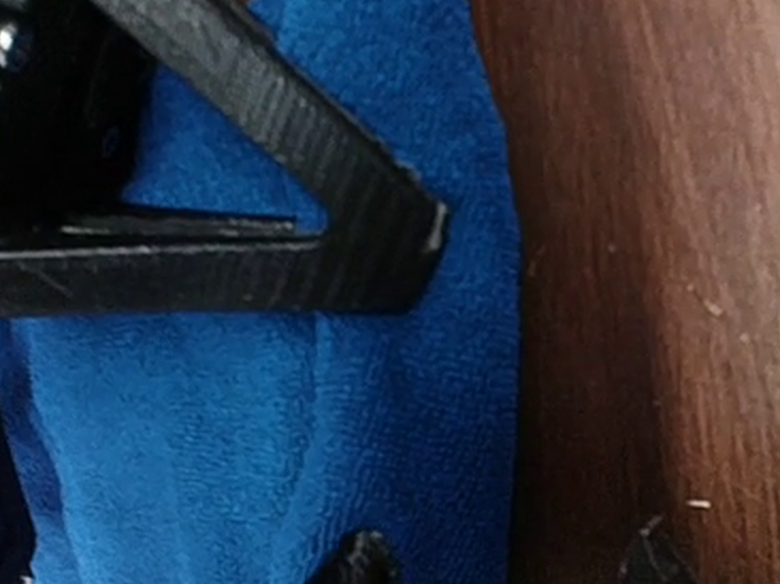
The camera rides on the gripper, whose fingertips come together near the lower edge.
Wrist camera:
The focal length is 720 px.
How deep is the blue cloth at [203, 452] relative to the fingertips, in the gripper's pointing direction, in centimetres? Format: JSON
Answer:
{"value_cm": 2.7}
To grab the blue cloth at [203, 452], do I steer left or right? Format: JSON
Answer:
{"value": "left"}
